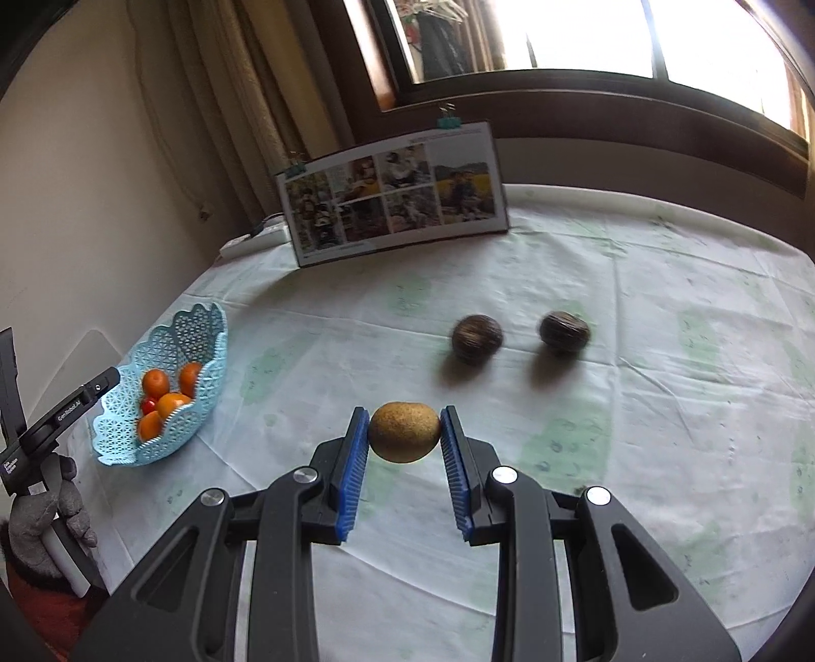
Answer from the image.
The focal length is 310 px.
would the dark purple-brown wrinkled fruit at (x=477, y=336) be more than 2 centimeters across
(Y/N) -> Y.
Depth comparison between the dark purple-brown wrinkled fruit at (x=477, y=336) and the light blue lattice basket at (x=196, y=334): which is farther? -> The light blue lattice basket.
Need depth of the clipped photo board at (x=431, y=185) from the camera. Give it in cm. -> 34.7 centimeters.
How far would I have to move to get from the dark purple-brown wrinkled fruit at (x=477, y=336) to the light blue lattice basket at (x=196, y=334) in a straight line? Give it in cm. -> 32.0 centimeters.
